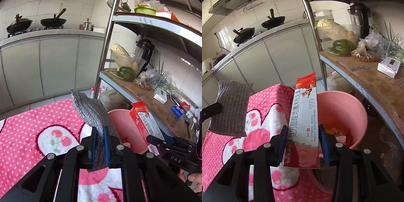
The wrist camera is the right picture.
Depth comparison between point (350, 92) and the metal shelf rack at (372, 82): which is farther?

Point (350, 92).

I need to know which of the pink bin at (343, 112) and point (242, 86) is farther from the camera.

The pink bin at (343, 112).

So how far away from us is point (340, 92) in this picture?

308 millimeters.

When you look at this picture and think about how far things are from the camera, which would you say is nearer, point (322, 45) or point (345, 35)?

Point (345, 35).

